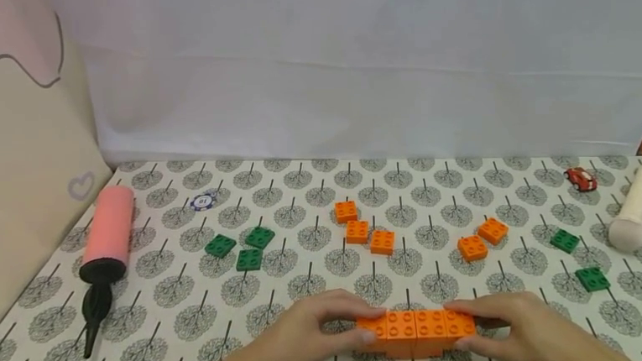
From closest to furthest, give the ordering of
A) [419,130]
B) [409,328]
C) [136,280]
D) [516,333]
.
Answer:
1. [516,333]
2. [409,328]
3. [136,280]
4. [419,130]

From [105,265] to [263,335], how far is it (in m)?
0.268

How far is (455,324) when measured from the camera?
1.431 feet

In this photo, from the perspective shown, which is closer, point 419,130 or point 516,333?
point 516,333

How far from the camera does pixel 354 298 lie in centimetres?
46.5

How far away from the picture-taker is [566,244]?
551 mm

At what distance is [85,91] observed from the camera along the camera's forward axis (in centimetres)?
70.5

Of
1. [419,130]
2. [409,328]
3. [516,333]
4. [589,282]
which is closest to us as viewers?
[516,333]

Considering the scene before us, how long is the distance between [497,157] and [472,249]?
0.240m

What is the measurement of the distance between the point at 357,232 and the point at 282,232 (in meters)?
0.117

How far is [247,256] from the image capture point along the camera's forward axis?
0.602 metres

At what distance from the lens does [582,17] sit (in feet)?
1.654

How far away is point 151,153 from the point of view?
2.544ft

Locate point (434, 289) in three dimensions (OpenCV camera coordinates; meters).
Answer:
(0.152, 0.159, 0.539)

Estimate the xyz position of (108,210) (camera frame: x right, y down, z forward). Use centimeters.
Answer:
(-30.8, 4.4, 65.0)

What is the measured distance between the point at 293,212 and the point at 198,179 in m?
0.195

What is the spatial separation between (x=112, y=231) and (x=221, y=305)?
0.664 ft

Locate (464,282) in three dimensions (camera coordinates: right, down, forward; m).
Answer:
(0.195, 0.151, 0.542)

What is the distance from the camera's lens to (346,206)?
63.8 cm

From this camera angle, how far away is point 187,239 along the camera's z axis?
64.5 centimetres

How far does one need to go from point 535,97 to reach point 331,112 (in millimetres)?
341

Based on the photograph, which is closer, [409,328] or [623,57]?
[409,328]

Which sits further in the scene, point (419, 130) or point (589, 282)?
point (419, 130)
